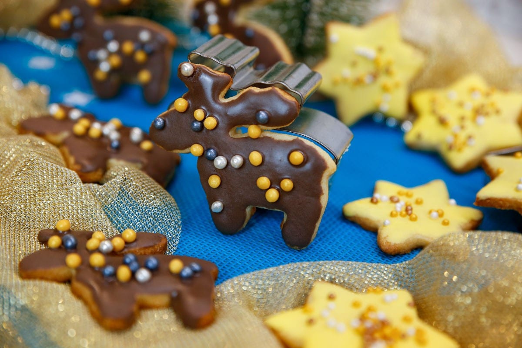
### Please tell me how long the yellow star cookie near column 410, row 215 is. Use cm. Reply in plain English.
around 5.2 cm

